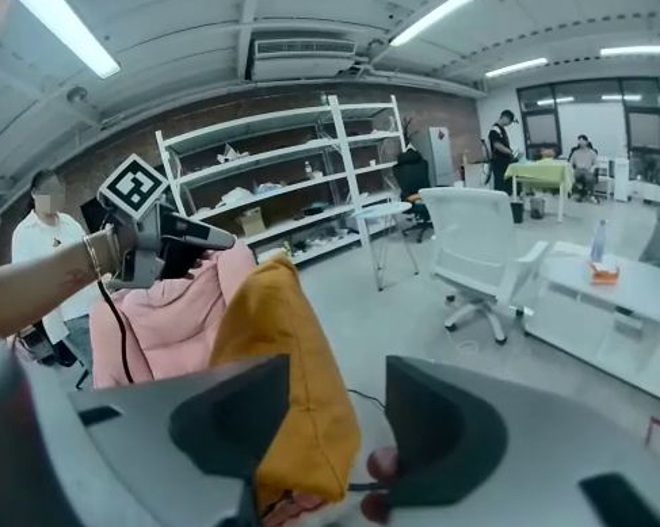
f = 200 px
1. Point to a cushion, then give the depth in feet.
(319, 404), 0.5 feet
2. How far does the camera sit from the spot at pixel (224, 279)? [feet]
Estimated at 2.2 feet.
